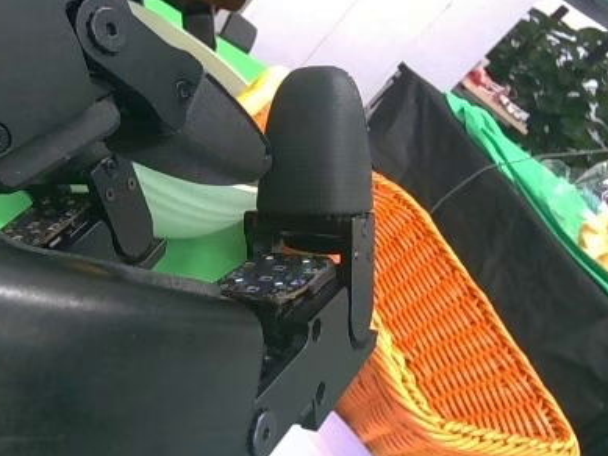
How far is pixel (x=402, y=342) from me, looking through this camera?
0.54 m

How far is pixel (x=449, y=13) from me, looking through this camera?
2.56 m

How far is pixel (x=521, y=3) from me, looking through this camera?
2.62 m

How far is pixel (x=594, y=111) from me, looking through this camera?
4.08 m

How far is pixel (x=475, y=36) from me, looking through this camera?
2.67 m

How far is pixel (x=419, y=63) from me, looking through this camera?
2.68 m

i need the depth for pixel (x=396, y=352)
0.54 m

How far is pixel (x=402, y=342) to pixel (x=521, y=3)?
2.50 m

